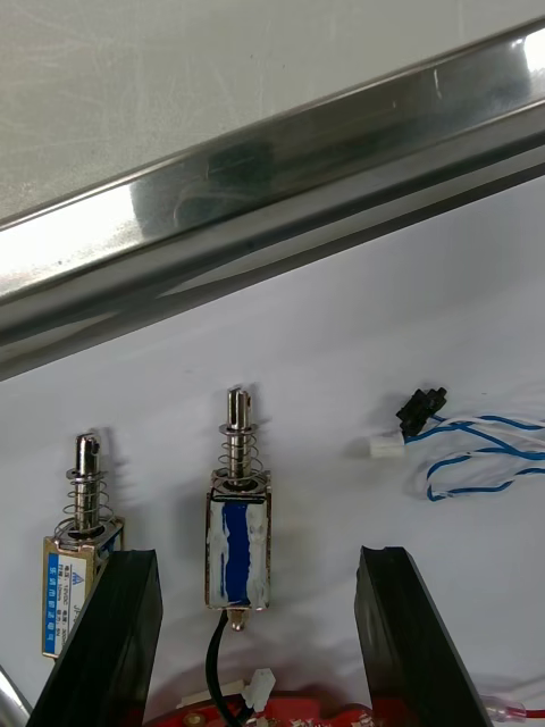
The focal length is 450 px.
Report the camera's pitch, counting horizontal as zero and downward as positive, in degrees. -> 74°
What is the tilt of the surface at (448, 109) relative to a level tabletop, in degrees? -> 2°
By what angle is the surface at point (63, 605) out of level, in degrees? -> 13°
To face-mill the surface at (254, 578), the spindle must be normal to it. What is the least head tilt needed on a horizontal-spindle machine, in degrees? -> 82°
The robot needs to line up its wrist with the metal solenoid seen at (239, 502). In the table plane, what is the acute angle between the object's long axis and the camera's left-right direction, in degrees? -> 88°
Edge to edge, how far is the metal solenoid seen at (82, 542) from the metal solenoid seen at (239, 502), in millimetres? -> 22 mm
